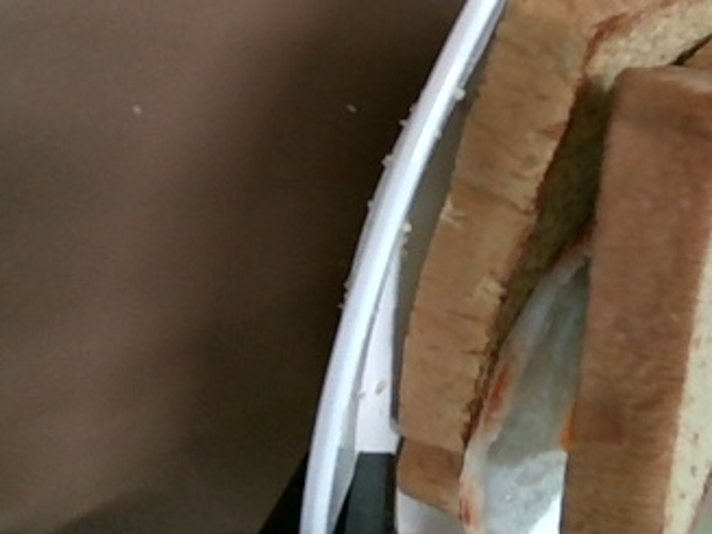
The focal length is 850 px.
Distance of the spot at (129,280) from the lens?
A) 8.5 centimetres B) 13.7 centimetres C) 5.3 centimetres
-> B)
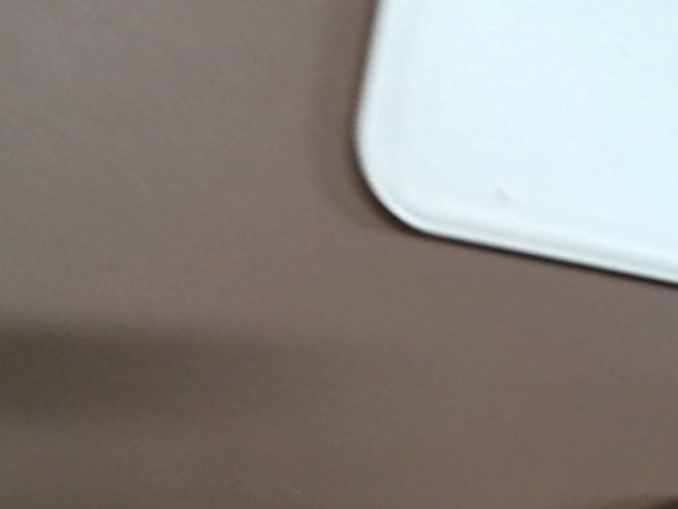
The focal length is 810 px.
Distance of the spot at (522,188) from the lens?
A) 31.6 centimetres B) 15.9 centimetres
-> A)
